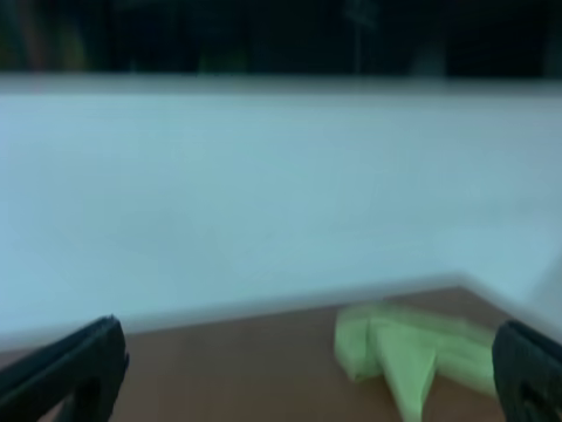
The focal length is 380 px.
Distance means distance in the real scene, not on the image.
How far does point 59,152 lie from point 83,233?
0.416 feet

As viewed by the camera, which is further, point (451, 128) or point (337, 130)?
point (451, 128)

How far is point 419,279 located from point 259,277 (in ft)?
1.063

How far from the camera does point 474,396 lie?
0.447 meters

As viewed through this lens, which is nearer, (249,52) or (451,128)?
(249,52)

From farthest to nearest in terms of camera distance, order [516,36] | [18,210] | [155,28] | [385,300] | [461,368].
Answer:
[516,36] → [385,300] → [155,28] → [18,210] → [461,368]

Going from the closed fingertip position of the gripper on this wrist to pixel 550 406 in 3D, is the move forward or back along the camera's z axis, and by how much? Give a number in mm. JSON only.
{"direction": "back", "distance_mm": 23}

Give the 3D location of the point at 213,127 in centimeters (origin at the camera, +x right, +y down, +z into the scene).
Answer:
(-10.7, -13.5, 61.8)

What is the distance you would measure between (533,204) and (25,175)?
0.932m

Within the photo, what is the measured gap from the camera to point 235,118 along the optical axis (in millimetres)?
622

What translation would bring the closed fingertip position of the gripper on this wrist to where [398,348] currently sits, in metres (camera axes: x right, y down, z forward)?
(0.149, 0.147, 0.395)

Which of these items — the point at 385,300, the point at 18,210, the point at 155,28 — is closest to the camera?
the point at 18,210

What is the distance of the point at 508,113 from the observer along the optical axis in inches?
28.33

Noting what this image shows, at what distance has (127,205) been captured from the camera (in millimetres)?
615

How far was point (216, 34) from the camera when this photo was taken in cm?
63.8

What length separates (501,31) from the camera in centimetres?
73.7

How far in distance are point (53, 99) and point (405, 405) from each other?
2.059 feet

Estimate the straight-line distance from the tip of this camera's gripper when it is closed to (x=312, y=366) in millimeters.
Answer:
463

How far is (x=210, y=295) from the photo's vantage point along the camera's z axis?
0.664 meters

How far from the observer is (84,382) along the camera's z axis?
82mm

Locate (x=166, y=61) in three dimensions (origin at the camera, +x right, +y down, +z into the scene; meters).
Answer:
(-0.189, -0.249, 0.642)

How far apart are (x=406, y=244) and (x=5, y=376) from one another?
0.721 m

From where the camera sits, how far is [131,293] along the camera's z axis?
2.092 feet

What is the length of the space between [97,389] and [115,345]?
10 millimetres

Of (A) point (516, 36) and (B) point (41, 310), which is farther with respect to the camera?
(A) point (516, 36)

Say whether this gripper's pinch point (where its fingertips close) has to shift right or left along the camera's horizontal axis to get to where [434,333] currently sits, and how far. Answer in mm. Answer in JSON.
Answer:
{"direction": "right", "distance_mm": 207}

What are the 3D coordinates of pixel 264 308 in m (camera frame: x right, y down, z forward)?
(-0.029, 0.175, 0.684)
